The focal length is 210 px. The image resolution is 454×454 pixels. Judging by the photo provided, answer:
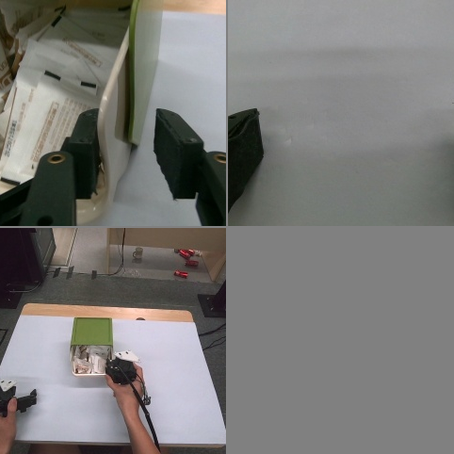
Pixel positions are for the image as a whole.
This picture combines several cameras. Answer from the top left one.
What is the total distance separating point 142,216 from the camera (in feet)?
0.489

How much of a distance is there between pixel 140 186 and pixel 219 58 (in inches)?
6.78

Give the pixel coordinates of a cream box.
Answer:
[111, 127]

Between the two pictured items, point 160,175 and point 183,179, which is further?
point 160,175

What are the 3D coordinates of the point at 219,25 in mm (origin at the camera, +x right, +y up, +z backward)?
(142, 116, -271)

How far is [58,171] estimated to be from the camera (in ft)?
0.200

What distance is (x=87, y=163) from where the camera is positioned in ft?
0.232

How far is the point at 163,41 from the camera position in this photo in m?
0.264

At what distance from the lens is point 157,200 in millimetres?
154

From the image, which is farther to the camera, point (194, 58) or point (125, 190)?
point (194, 58)

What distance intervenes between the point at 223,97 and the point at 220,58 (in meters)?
0.058

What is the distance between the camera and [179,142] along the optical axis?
0.073 metres

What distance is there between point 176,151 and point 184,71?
0.570 ft

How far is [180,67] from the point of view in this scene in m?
0.233

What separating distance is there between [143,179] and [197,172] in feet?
0.319

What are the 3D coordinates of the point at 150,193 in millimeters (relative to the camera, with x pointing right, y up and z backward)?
(28, -62, -157)

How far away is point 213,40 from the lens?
255mm

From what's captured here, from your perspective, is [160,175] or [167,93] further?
[167,93]
